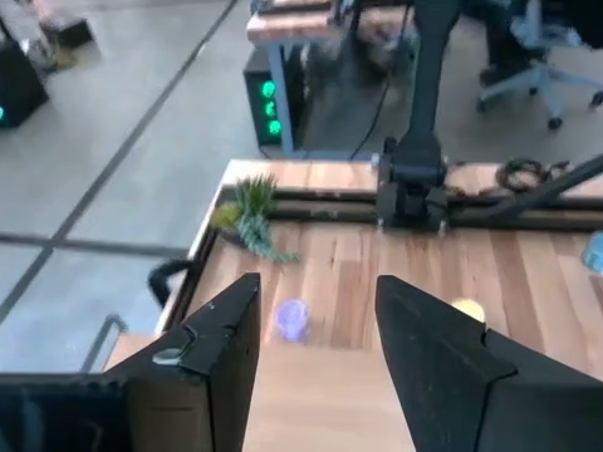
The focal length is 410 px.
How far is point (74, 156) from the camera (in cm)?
281.1
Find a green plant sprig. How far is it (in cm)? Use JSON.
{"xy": [253, 215], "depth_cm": 70.9}
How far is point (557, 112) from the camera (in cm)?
225.6
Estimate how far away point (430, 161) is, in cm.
63.7
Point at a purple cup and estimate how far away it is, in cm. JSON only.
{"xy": [290, 319], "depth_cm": 60.9}
